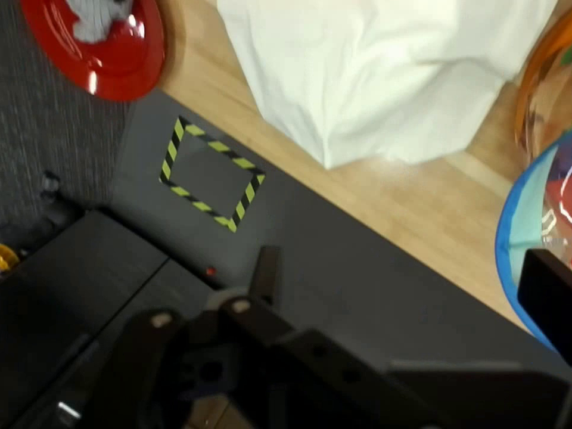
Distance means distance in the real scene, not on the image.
Between the spot at (427, 125) and the spot at (164, 111), what's the distance? -> 1.88 m
From where the camera stands, is the spot at (386, 357) or the spot at (72, 78) closer? -> The spot at (72, 78)
Tell me the distance from the camera to the spot at (164, 111). -> 2.22 m
What distance is the spot at (427, 125) from the camera at? -> 0.56 m
